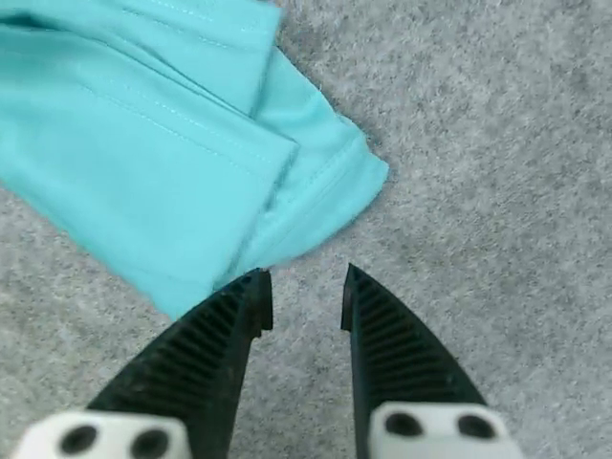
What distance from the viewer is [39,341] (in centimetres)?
20.8

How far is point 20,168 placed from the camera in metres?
0.180

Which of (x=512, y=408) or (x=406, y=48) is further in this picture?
(x=512, y=408)

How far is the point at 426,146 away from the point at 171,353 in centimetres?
14.2

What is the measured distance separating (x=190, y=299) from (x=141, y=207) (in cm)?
4.8

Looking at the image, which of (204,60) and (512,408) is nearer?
(204,60)

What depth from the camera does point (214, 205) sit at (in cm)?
19.2

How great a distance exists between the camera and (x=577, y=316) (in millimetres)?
230

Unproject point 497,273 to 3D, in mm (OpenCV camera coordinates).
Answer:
(98, 25, 217)

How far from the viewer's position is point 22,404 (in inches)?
8.61

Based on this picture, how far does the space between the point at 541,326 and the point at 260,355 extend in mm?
148

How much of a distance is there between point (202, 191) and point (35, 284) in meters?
0.088

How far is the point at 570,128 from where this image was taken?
0.645ft

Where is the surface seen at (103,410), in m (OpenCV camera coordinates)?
(-0.035, 0.034, 0.079)

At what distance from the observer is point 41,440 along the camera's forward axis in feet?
0.230

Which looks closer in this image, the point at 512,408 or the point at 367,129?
the point at 367,129

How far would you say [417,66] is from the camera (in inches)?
7.11

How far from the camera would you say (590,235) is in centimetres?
21.6

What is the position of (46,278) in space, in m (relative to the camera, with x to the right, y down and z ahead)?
(-0.116, 0.026, 0.199)

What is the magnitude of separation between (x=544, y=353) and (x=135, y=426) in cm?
23.1
